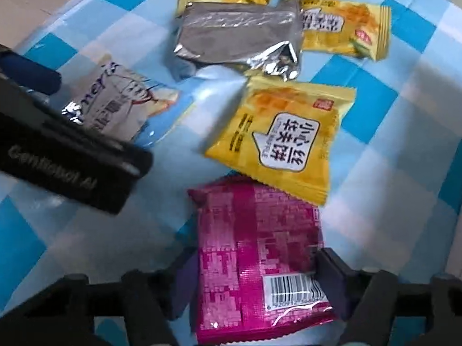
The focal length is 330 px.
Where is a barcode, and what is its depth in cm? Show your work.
Position in the image: (293, 291)
Opposite edges: (291, 273), (296, 306)
Span in pixels = sqrt((296 - 291)^2 + (306 - 273)^2) = 33 px
True span ≈ 1.4 cm
Depth = focal length * true span / span in pixels = 330 * 1.4 / 33 = 14.0 cm
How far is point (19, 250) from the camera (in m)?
0.162
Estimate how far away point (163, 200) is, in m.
0.177
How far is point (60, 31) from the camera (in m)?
0.235
